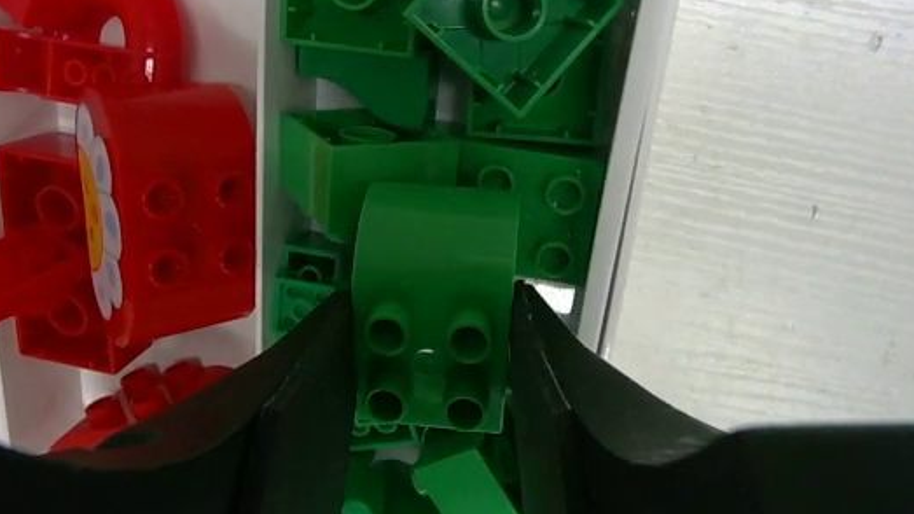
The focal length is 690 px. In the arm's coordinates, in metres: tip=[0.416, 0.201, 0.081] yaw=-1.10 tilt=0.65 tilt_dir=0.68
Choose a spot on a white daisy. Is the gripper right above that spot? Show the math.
White daisy: at (100, 212)
Where the gripper would land: (435, 302)
Error right in the image ≈ -0.082 m
Error up in the image ≈ 0.016 m
Image right, in the arm's axes = (cos(yaw), sin(yaw)) = (cos(-1.10), sin(-1.10)) = (0.454, -0.891)
Image up, in the arm's axes = (-sin(yaw), cos(yaw)) = (0.891, 0.454)
Move = error right · image right + error up · image up = -0.082 · (0.454, -0.891) + 0.016 · (0.891, 0.454) = (-0.023, 0.080) m
Target = tip + move = (0.416, 0.201) + (-0.023, 0.080) = (0.393, 0.281) m
Distance to move = √((-0.023)² + 0.080²) = 0.083 m
Lined up (within 0.02 m)? 0.083 ≥ 0.02, so no
